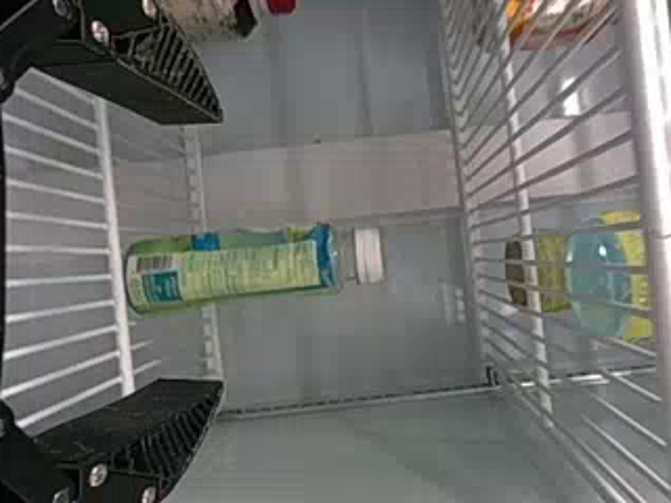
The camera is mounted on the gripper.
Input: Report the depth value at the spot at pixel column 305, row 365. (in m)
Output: 0.494 m
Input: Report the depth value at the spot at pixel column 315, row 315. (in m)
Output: 0.496 m
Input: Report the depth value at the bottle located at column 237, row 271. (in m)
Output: 0.319 m
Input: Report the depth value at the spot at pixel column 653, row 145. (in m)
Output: 0.141 m
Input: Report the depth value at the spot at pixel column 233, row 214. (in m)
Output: 0.500 m
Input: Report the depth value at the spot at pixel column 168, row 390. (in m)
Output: 0.174 m
